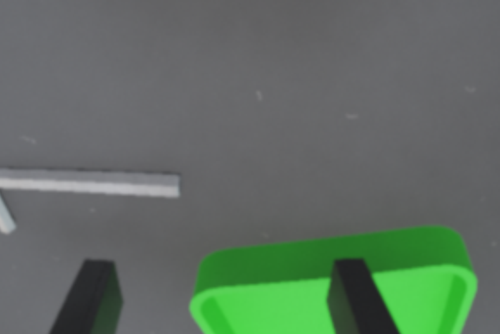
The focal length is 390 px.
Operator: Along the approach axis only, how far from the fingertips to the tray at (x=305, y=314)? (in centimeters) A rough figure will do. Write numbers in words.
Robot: Three centimetres
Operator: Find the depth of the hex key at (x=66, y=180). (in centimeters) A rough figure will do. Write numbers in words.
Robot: Twelve centimetres
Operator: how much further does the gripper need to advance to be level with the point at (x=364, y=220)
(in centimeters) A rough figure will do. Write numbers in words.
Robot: Two centimetres
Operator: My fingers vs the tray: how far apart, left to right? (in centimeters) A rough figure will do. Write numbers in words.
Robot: Right by four centimetres
